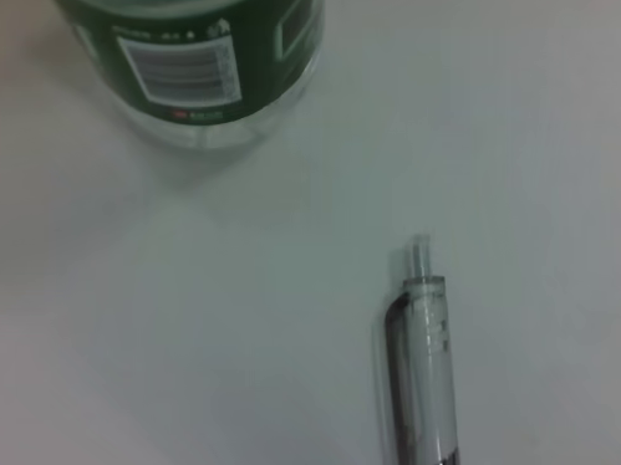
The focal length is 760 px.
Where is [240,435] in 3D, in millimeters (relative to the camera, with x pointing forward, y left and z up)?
(193, 18, -52)

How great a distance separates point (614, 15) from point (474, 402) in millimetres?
115

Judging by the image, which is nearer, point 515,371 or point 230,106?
point 230,106

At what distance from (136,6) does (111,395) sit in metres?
0.106

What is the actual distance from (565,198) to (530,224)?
1.2 cm

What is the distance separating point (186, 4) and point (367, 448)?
0.119 metres

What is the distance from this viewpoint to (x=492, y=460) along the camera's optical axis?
0.193 metres

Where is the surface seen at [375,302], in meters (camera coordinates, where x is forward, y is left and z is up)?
(0.201, -0.017, -0.019)

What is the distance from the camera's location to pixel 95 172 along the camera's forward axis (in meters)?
0.206

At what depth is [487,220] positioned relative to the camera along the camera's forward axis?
20.6cm

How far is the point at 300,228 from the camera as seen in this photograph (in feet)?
0.670

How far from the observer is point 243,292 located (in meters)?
0.200

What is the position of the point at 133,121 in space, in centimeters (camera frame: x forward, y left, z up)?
(20.9, 4.9, 3.1)

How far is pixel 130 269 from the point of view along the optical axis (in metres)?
0.201

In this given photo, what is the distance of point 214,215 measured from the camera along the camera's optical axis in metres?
0.204

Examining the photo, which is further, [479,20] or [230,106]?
[479,20]

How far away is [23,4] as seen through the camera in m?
0.215

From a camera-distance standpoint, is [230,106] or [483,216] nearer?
[230,106]

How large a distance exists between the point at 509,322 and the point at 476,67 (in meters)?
0.071

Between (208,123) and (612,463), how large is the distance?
131 mm

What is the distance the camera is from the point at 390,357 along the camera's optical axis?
0.647 ft
